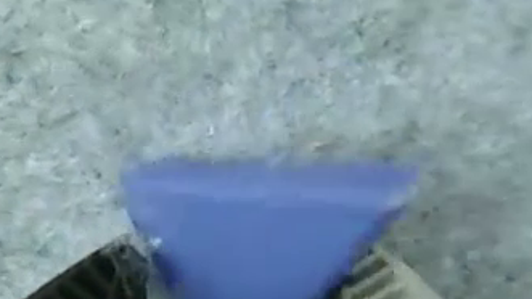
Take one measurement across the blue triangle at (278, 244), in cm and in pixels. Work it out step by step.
Real size ~ 2.9 cm
Edges: (190, 159), (329, 294)
Apparent size = sqrt((329 - 190)**2 + (294 - 159)**2) = 194 px
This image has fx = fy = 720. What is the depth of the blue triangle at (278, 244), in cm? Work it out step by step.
Distance = focal length * real size / apparent size = 720 * 2.9 / 194 = 10.8 cm
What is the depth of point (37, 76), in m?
0.108
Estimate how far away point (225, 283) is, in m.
0.110
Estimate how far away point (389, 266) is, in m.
0.112
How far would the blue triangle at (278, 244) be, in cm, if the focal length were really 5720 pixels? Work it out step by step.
Distance = focal length * real size / apparent size = 5720 * 2.9 / 194 = 85.5 cm
